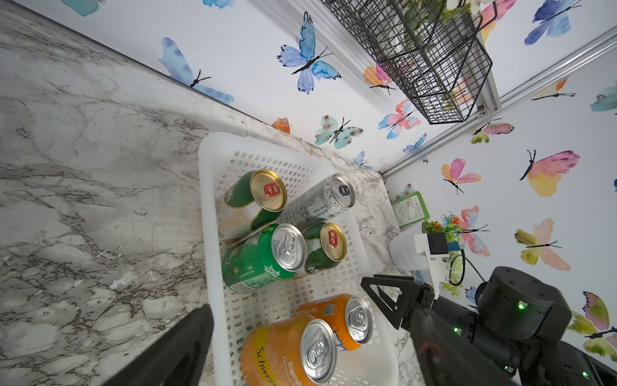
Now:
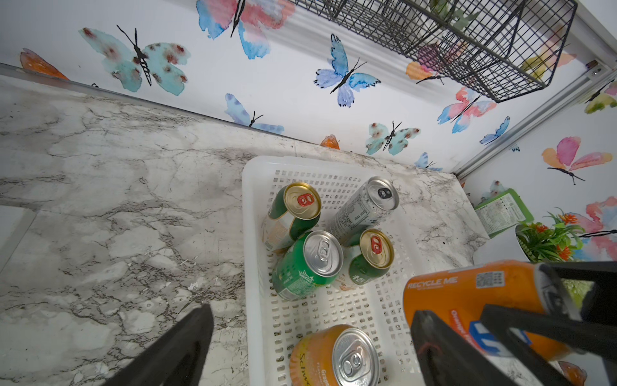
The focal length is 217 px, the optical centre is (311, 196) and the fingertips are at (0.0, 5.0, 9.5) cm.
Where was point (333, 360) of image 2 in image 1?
[301, 352]
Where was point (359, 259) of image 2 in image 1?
[318, 252]
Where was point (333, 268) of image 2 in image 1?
[297, 262]
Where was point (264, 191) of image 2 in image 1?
[218, 172]
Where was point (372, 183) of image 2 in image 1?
[334, 179]
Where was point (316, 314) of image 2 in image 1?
[265, 304]
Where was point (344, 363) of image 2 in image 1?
[310, 353]
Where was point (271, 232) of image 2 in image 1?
[226, 221]
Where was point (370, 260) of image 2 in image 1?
[328, 253]
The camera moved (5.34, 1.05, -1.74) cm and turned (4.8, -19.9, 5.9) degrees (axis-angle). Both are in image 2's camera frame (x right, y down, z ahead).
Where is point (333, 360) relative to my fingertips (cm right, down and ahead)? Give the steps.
Match in image 1: (301, 352)
Lens distortion: small
Without the rotation = (301, 352) rotated by (-4.8, 19.9, -5.9) degrees = (400, 389)
Shift in x = 400 - 333 = 67 px
Pixels from centre = 400 - 311 = 89 px
Depth = (focal length * move right - pixels from centre * move ahead) / shift = (217 * 5.34 - 89 * (-1.74)) / 67 = (1158.78 - (-154.86)) / 67 = 1313.64 / 67 = 19.6 cm
Right of the camera ≈ 2.0 cm
Down from the camera ≈ 13.9 cm
Offset = (right, down, depth) - fingertips = (2.0, 13.9, 19.6) - (0.0, 5.0, 9.5) = (2.0, 8.9, 10.1) cm
If I closed now, would that point be between the fingertips? no
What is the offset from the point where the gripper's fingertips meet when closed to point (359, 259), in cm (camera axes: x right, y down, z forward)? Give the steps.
Match in image 1: (318, 252)
Lens distortion: small
Without the rotation = (318, 252) rotated by (-4.8, 19.9, -5.9) degrees = (406, 272)
Shift in x = 406 - 359 = 47 px
Pixels from centre = 406 - 311 = 95 px
Depth = (focal length * move right - pixels from centre * move ahead) / shift = (217 * 5.34 - 95 * (-1.74)) / 47 = (1158.78 - (-165.3)) / 47 = 1324.08 / 47 = 28.2 cm
Right of the camera ≈ 6.2 cm
Down from the camera ≈ 7.6 cm
Offset = (right, down, depth) - fingertips = (6.2, 7.6, 28.2) - (0.0, 5.0, 9.5) = (6.2, 2.6, 18.7) cm
If I closed now, would that point be between the fingertips? no
